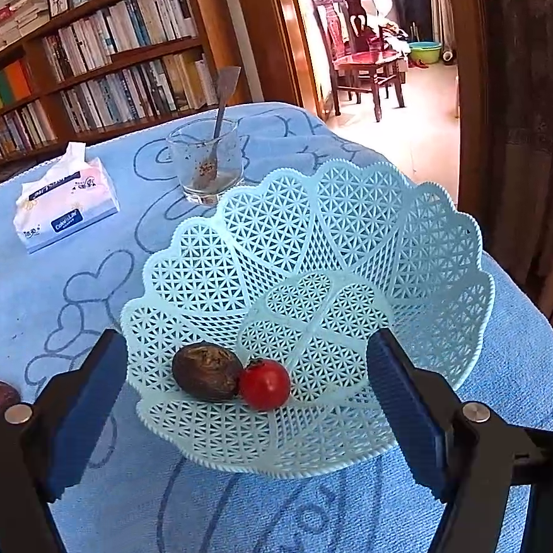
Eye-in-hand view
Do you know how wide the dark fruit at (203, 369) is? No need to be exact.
Roughly 39 millimeters
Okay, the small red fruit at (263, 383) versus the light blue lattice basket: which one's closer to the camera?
The small red fruit
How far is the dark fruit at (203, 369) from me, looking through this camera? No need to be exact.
Roughly 205 millimeters
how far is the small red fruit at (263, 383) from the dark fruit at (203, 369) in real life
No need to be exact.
Roughly 34 millimeters
